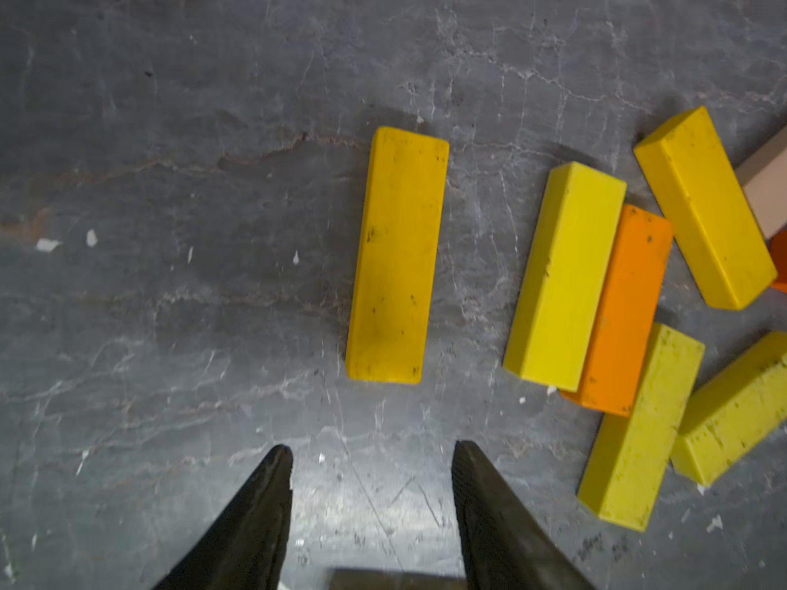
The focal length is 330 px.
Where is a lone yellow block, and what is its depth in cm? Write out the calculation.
Pixel: (395, 255)
Edge pixels: (359, 252), (435, 261)
Apparent span = √((435 - 359)² + (261 - 252)²) = 77 px
Real span ≈ 3.0 cm
Distance = focal length · real span / apparent span = 330 · 3.0 / 77 = 12.9 cm
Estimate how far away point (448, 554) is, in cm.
15.2
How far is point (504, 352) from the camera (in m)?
0.15
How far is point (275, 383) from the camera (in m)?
0.14
